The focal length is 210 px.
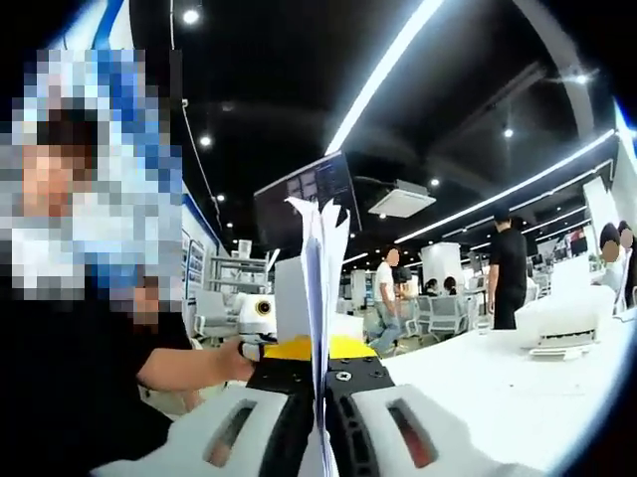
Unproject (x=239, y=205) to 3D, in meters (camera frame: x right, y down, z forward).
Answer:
(-1.675, -0.771, 4.152)

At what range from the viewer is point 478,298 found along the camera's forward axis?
2.707m

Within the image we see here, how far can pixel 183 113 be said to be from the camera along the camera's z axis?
1.733 meters

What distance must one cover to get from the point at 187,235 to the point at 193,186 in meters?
0.894

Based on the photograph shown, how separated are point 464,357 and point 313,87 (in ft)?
7.974

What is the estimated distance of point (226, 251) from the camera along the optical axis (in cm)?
538.0

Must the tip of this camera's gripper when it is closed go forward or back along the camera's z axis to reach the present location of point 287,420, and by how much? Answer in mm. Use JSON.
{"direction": "back", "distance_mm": 83}

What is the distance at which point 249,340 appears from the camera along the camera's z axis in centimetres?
26.7

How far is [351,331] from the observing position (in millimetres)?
1959

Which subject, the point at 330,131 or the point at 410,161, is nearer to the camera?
the point at 330,131

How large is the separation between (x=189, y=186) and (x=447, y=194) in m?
4.806

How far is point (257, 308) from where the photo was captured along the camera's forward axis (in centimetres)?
30.2

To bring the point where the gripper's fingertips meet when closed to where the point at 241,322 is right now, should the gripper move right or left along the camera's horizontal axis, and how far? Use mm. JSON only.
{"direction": "left", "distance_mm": 131}

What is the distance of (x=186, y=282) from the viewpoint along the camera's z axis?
116.40 inches

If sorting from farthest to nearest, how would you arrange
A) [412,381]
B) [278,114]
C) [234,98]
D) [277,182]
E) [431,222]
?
1. [431,222]
2. [278,114]
3. [234,98]
4. [277,182]
5. [412,381]

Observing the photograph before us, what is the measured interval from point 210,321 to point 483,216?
240.56 inches

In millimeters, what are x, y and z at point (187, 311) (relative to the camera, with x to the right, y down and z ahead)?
(-2212, 1176, 2896)

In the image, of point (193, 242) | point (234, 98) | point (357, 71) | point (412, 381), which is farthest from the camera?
point (193, 242)

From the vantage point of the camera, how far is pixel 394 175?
10.292ft

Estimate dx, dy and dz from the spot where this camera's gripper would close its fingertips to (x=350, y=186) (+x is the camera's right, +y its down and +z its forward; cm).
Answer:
(11.5, -27.7, 68.4)

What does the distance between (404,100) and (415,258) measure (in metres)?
4.427

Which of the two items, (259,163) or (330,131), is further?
(259,163)

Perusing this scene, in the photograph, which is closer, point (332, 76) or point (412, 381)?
point (412, 381)

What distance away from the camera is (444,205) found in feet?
12.566

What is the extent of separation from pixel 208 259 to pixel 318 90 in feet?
13.470

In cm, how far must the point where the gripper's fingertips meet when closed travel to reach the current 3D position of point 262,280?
483.7

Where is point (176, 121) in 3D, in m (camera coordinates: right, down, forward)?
(-1.740, -1.471, 1.809)
